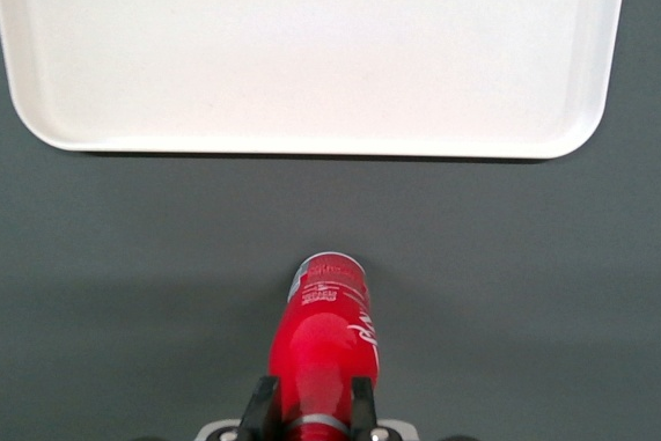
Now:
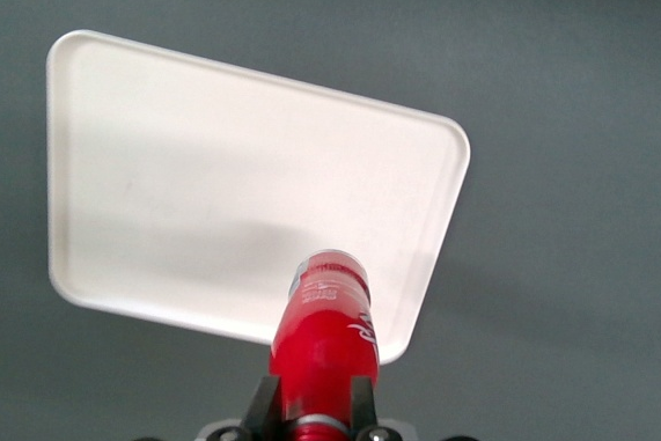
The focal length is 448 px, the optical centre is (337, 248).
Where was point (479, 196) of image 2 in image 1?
out of view
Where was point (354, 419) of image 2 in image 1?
on the gripper
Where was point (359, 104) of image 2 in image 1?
out of view
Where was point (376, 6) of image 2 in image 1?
out of view
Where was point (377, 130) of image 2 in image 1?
out of view
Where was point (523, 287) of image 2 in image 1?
out of view
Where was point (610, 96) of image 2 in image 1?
out of view
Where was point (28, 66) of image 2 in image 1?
out of view
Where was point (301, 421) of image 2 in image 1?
moved
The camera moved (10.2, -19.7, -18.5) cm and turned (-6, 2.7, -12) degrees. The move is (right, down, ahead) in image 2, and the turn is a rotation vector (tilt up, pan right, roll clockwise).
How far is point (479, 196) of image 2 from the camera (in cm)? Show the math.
Match in image 1: out of view, so can't triangulate
Depth ~ 42.3 cm
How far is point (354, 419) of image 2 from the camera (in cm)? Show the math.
Match in image 1: it moves with the camera, so can't triangulate
Depth ~ 12.1 cm
